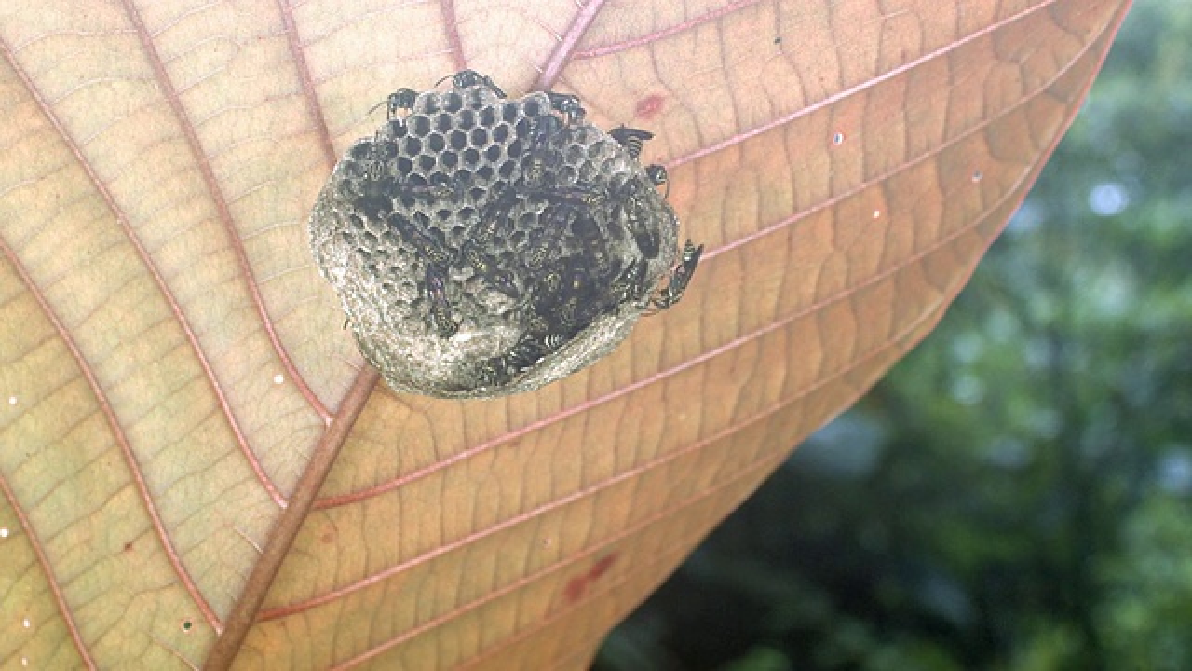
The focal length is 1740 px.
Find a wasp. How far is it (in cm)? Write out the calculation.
Position in the image: (678, 276)
Edges: (658, 310), (701, 245)
Apparent span = √((701 - 658)² + (310 - 245)²) = 78 px
Physical span ≈ 1.0 cm
Depth = focal length × physical span / apparent span = 1740 × 1.0 / 78 = 22.3 cm
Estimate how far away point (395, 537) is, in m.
0.23
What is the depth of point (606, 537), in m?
0.24
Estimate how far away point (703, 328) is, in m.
0.23
